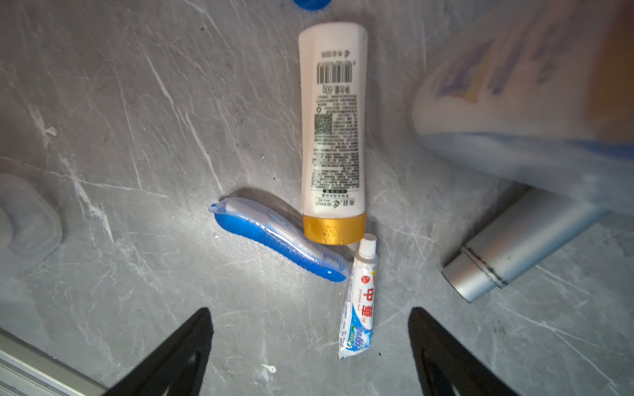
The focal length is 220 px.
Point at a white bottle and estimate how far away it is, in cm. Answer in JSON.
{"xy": [333, 44], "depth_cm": 11.6}
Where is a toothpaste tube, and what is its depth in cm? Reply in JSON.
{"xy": [355, 332], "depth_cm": 17.7}
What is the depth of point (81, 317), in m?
0.201
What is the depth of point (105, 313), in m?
0.198
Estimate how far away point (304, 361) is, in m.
0.201
